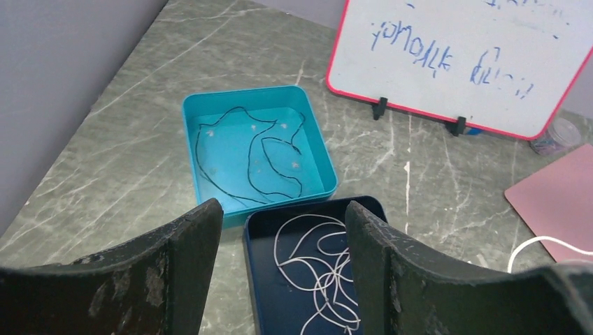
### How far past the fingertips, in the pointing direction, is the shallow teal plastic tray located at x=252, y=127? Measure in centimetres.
27 centimetres.

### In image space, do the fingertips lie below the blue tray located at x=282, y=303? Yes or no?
No.

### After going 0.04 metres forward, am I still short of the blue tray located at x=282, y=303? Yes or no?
No.

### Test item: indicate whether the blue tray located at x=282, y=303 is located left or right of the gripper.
Left.

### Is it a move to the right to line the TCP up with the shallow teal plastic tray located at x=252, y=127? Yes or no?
No.

